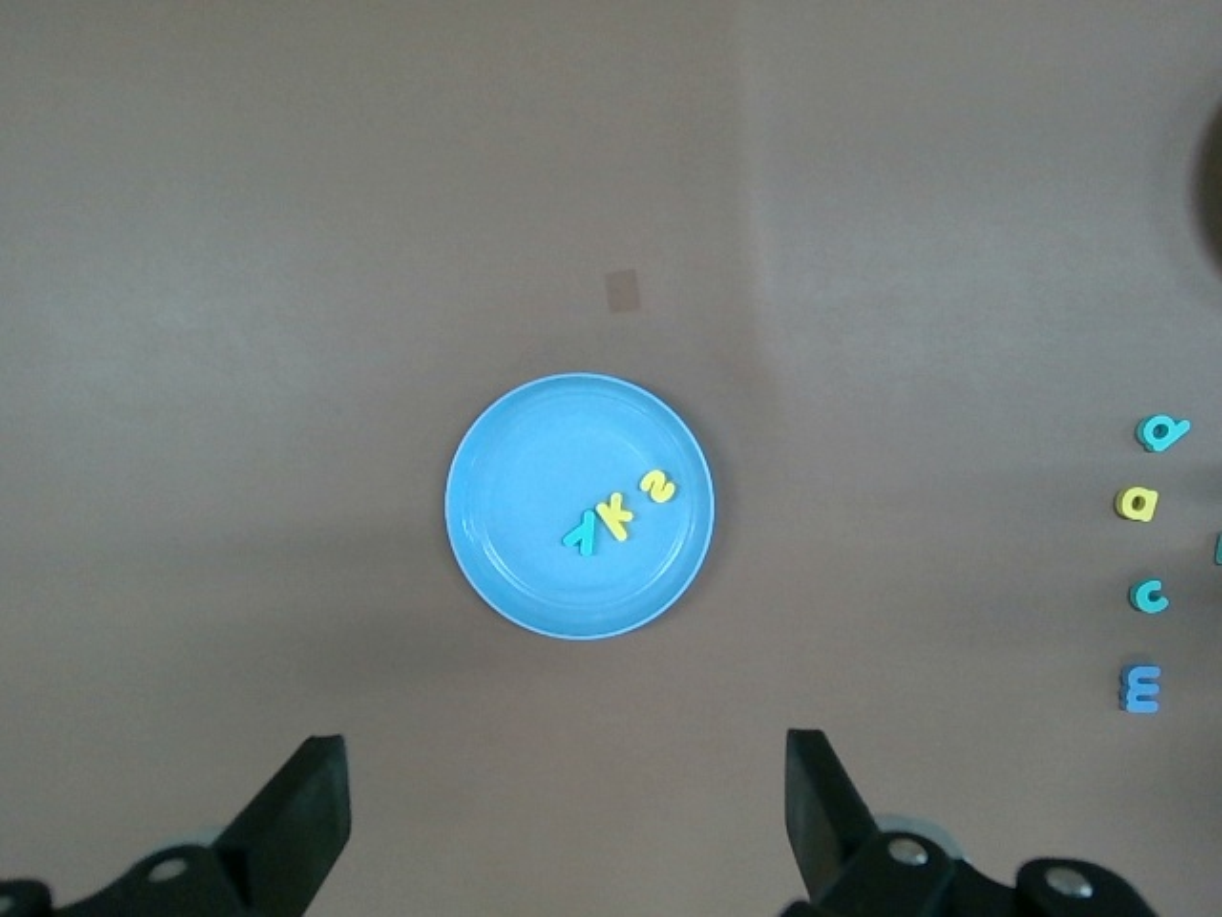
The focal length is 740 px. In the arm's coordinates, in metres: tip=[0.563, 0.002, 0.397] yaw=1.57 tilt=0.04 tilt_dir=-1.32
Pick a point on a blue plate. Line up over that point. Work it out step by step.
Blue plate: pixel (579, 503)
Spot straight below the gripper: (624, 497)
Gap right in the picture ~ -0.035 m
Gap up in the picture ~ -0.004 m
Picture right, in the arm's axes = (cos(yaw), sin(yaw)) = (cos(1.57), sin(1.57)) = (0.001, 1.000)
Picture up, in the arm's axes = (-sin(yaw), cos(yaw)) = (-1.000, 0.001)
Move = gap right * picture right + gap up * picture up = -0.035 * (0.001, 1.000) + (-0.004) * (-1.000, 0.001) = (0.004, -0.035) m
Target = tip + move = (0.563, 0.002) + (0.004, -0.035) = (0.567, -0.033) m
Distance to move = sqrt(0.004**2 + (-0.035)**2) = 0.035 m
Lined up to begin with (within 0.02 m)? 0.035 >= 0.02, so no
